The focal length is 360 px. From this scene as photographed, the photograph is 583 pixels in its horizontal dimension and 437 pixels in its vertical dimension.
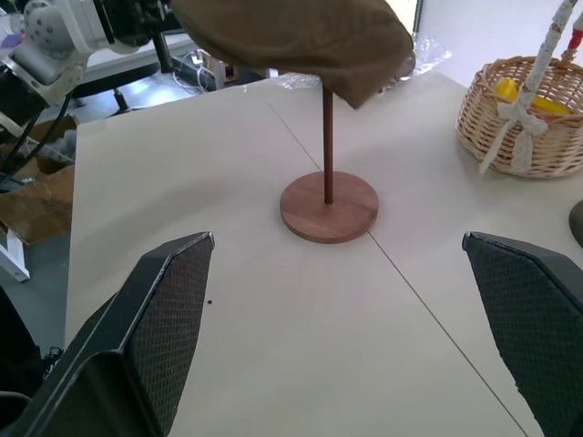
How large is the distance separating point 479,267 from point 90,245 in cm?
49.4

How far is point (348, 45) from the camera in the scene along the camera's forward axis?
1.042 feet

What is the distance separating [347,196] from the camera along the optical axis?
50.3 centimetres

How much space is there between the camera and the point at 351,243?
0.46 meters

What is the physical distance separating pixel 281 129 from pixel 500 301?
1.967 ft

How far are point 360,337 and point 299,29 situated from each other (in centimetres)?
29.7

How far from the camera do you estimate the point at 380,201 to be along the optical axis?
1.663 feet

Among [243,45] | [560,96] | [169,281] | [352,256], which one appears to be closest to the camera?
[169,281]

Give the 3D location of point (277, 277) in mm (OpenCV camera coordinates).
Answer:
(-12, 67, 425)

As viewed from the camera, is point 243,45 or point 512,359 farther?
point 243,45

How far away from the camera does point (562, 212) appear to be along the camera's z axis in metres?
0.46

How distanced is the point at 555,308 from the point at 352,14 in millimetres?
325

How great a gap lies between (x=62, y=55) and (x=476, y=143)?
54.5cm

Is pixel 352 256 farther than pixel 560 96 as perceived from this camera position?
No

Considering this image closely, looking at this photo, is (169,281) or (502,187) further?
(502,187)

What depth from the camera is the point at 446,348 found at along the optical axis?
1.153 ft

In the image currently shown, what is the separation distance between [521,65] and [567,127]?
0.534ft

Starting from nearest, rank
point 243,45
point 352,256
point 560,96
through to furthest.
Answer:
1. point 243,45
2. point 352,256
3. point 560,96

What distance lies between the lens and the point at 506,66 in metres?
0.57

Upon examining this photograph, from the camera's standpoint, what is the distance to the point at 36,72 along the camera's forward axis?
358mm

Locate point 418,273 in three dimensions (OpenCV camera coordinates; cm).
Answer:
(15.0, 6.2, 41.6)

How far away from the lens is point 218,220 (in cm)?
49.7

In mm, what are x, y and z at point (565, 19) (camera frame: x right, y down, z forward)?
(311, -225, 406)
